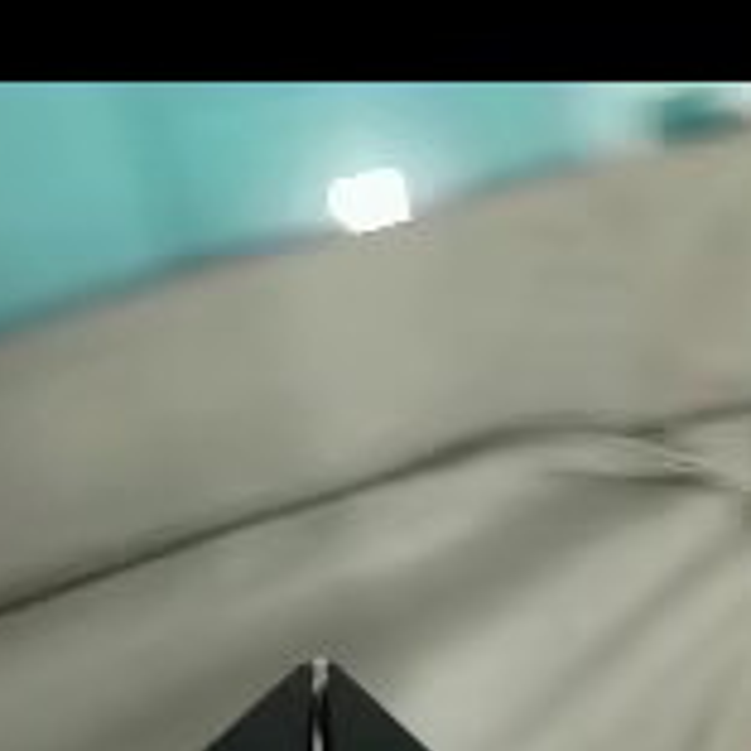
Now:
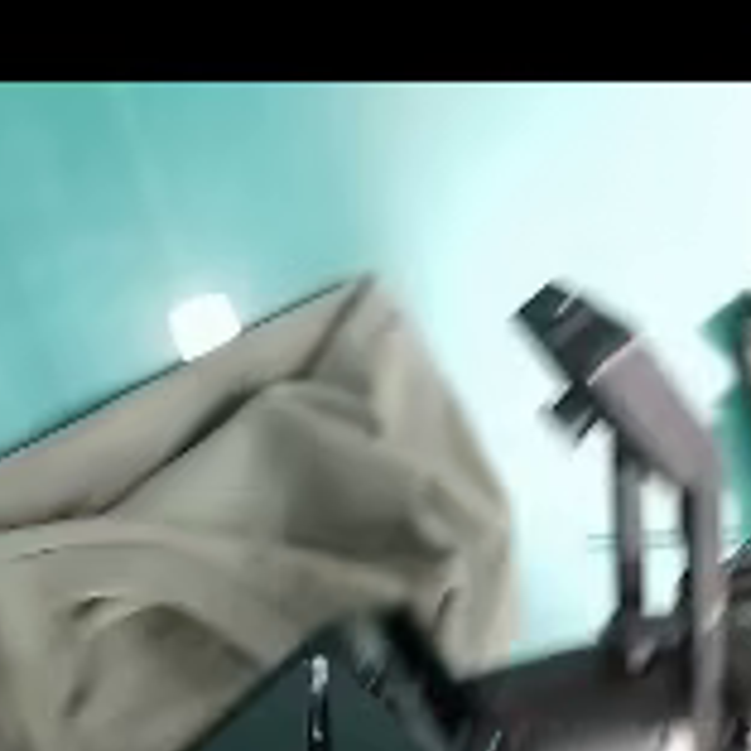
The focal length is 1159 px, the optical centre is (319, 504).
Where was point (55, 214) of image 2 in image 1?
out of view
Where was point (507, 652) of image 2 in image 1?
out of view
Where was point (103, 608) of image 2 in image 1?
out of view
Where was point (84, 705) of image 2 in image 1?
out of view
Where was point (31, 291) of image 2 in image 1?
out of view
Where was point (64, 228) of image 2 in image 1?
out of view
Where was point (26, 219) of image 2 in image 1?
out of view
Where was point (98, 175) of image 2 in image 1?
out of view
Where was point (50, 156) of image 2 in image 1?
out of view
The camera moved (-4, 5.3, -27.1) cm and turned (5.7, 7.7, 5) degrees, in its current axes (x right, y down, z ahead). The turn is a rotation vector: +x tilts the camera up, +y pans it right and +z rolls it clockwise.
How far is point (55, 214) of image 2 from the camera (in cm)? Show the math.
Match in image 1: out of view, so can't triangulate
Depth by eye ≈ 43.6 cm
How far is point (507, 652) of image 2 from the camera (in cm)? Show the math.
Match in image 1: out of view, so can't triangulate
Depth by eye ≈ 59.2 cm
